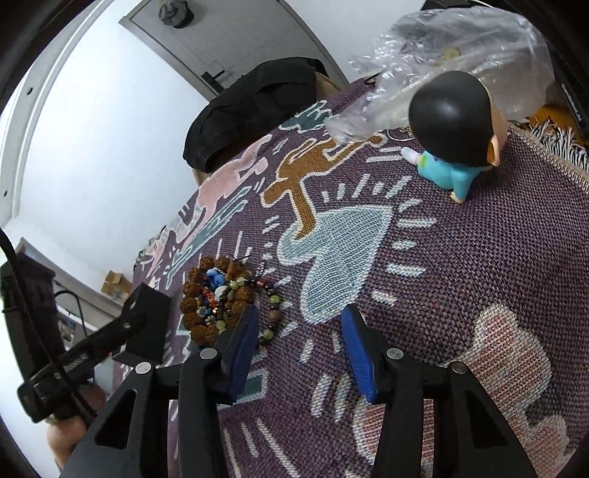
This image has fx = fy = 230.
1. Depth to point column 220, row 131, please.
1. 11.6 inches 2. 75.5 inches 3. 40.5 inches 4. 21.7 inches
4. 21.7 inches
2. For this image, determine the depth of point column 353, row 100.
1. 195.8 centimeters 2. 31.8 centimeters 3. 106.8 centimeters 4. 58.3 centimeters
2. 31.8 centimeters
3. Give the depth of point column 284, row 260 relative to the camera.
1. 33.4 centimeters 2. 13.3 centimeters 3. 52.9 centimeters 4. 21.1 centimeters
4. 21.1 centimeters
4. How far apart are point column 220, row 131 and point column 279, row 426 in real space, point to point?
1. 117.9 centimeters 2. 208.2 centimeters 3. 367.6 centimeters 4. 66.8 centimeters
4. 66.8 centimeters
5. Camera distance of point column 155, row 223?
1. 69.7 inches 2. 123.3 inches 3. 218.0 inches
1. 69.7 inches
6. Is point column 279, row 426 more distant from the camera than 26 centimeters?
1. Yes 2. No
2. No
